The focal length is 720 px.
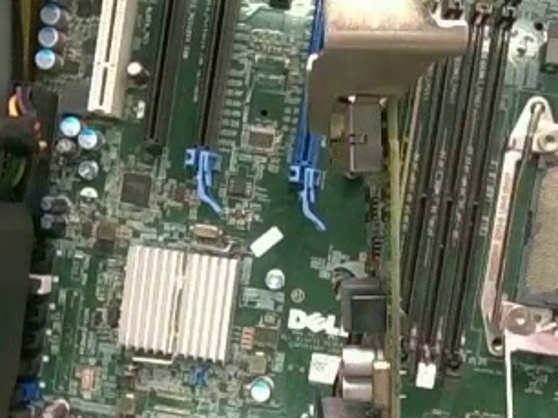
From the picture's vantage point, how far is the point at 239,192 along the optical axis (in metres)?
0.290

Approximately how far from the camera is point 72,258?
0.298m

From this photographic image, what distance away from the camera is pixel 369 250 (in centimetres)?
28.6

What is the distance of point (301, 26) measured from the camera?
11.48 inches

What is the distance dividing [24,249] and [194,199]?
0.067m

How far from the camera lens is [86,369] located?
0.973 feet

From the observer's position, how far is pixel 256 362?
287mm

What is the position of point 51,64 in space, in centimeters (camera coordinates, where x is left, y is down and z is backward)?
(9.0, -5.7, -29.3)

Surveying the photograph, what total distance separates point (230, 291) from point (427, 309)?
78 mm

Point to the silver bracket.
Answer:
(391, 20)

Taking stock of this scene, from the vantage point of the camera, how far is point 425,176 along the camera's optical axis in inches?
11.12

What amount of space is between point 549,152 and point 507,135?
0.017m

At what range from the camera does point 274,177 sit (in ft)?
0.955

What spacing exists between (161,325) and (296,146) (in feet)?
0.291

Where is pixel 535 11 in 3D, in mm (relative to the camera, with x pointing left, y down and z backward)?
(-101, -77, -283)
